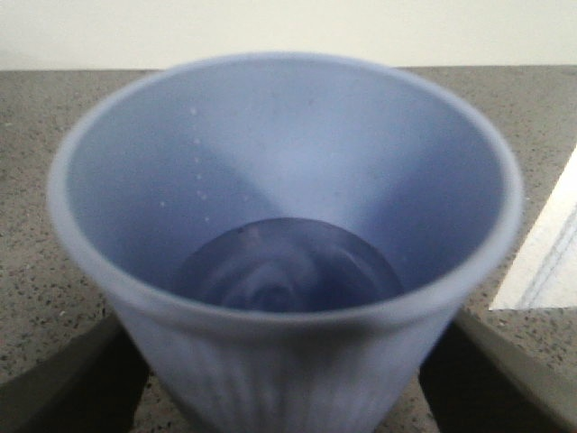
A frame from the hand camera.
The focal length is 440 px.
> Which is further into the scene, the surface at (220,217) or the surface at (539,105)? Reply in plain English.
The farther one is the surface at (539,105).
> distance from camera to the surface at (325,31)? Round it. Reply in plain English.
34 cm, roughly.
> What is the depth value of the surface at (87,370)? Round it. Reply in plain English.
It's roughly 8 cm from the lens.
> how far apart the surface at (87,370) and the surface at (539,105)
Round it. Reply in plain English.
Close to 33 cm.
